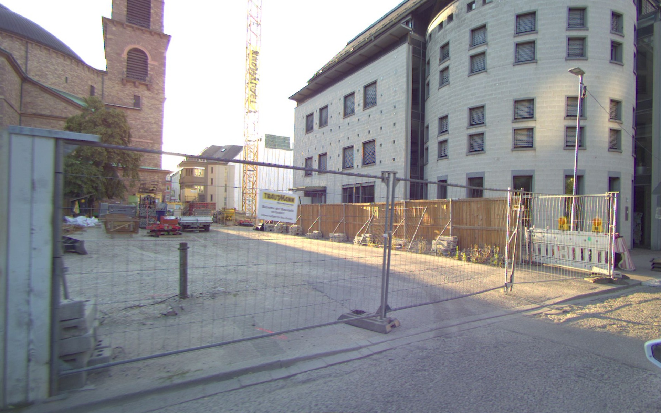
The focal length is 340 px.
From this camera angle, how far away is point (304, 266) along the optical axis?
27.0ft

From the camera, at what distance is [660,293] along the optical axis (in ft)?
21.9

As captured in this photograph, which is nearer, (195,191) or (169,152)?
(169,152)

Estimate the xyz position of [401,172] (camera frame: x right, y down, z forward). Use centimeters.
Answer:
(386, -198, 1919)

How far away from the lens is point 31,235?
2.52 metres

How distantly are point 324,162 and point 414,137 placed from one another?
279 inches

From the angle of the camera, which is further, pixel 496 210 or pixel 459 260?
pixel 496 210

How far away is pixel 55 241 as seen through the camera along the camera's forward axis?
268cm

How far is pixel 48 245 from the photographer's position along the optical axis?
103 inches

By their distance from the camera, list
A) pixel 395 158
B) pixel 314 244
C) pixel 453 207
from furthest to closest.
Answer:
pixel 395 158, pixel 314 244, pixel 453 207

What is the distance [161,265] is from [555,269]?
10.2m

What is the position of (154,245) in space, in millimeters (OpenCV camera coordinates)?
(-6337, 1249, 12032)

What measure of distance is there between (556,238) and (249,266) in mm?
8466

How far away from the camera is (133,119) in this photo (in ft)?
174

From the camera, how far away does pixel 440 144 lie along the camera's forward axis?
17749 mm

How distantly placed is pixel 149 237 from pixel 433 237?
12.5m

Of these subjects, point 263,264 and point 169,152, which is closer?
point 169,152

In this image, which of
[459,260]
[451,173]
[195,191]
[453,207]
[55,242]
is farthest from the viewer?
[195,191]

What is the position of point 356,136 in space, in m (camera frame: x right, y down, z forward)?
(1.61, -4.69, 22.84)

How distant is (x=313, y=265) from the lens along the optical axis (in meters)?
8.36

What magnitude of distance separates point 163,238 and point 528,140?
1647cm

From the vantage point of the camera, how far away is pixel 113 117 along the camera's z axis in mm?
31917

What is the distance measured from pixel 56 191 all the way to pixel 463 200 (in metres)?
11.5
